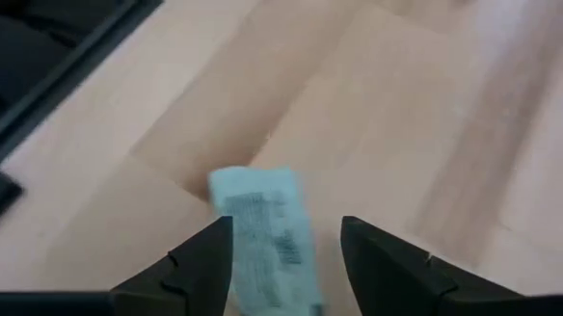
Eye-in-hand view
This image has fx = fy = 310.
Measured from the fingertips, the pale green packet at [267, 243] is 16 millimeters away.
